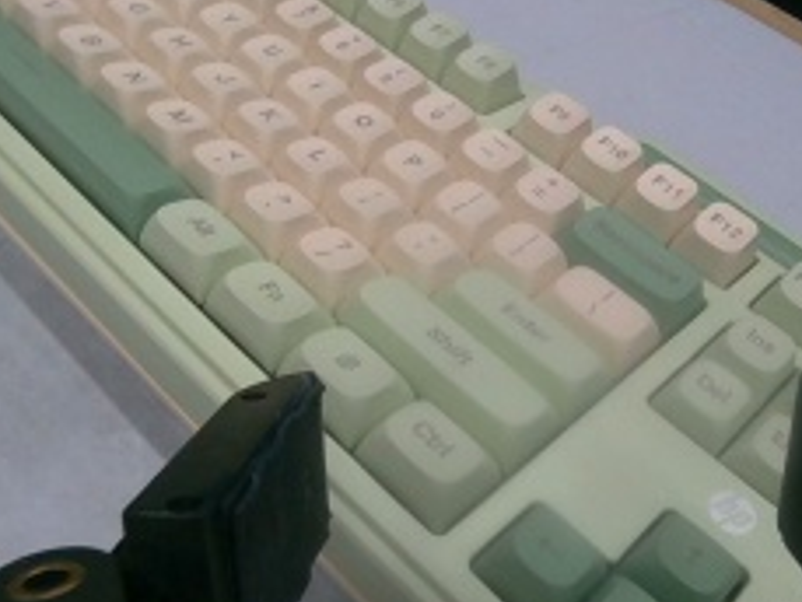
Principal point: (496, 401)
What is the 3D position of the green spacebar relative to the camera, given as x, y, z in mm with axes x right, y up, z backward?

(-99, 65, -173)

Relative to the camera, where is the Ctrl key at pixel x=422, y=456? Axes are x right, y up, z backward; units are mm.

(-13, -10, -138)

